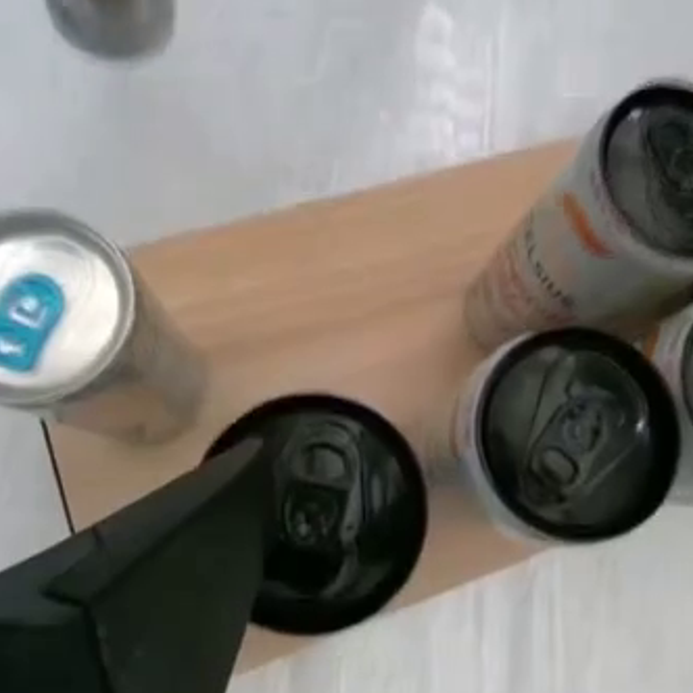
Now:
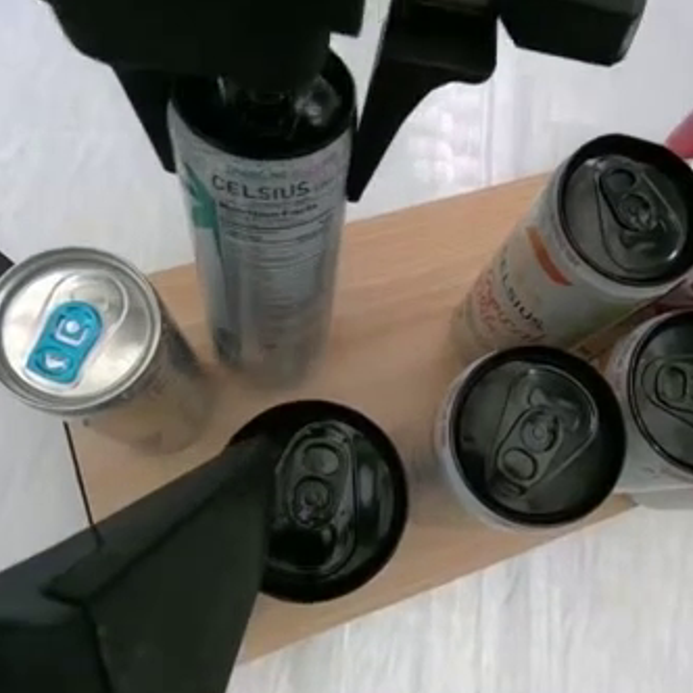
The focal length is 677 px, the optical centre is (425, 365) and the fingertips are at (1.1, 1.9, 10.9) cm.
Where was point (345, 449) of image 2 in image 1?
[352, 451]
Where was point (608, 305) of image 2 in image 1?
[654, 281]
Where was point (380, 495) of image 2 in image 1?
[394, 505]
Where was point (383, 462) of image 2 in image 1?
[396, 465]
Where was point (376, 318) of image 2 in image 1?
[381, 297]
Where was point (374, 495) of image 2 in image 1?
[387, 505]
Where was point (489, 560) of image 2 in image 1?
[509, 561]
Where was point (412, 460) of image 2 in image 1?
[429, 462]
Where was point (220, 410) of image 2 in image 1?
[209, 400]
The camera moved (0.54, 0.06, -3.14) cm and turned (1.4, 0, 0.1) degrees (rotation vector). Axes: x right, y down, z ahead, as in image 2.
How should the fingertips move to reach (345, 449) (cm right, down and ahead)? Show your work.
In image 1: (352, 451)
Lens distortion: small
Corrected for the turn = (352, 451) rotated by (-1.4, 0, -0.1) degrees = (352, 468)
Parallax in y = 468 - 449 = 19 px
Pixels from centre = 468 - 365 = 103 px
Depth = (focal length * move down - pixels from centre * move ahead) / parallax = (677 * 0.06 - 103 * (-3.14)) / 19 = (40.62 - (-323.42)) / 19 = 364.04 / 19 = 19.2 cm
Right of the camera = (x - centre x) * depth / focal length = (345 - 425) * 19.2 / 677 = -2.3 cm
Down from the camera = (y - centre y) * depth / focal length = (449 - 365) * 19.2 / 677 = 2.4 cm
From the fingertips = (right, down, depth) - fingertips = (-2.3, 2.4, 19.2) - (1.1, 1.9, 10.9) = (-3.4, 0.5, 8.3) cm
Between the fingers? no
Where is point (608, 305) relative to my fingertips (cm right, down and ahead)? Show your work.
In image 1: (654, 281)
Lens distortion: small
Corrected for the turn = (654, 281) rotated by (-1.4, 0, -0.1) degrees = (653, 297)
Parallax in x = 653 - 608 = 45 px
Pixels from centre = 653 - 425 = 228 px
Depth = (focal length * move right - pixels from centre * move ahead) / parallax = (677 * 0.54 - 228 * (-3.14)) / 45 = (365.58 - (-715.92)) / 45 = 1081.5 / 45 = 24.0 cm
Right of the camera = (x - centre x) * depth / focal length = (608 - 425) * 24.0 / 677 = 6.5 cm
Down from the camera = (y - centre y) * depth / focal length = (305 - 365) * 24.0 / 677 = -2.1 cm
From the fingertips = (right, down, depth) - fingertips = (6.5, -2.1, 24.0) - (1.1, 1.9, 10.9) = (5.4, -4.0, 13.1) cm
Between the fingers? no
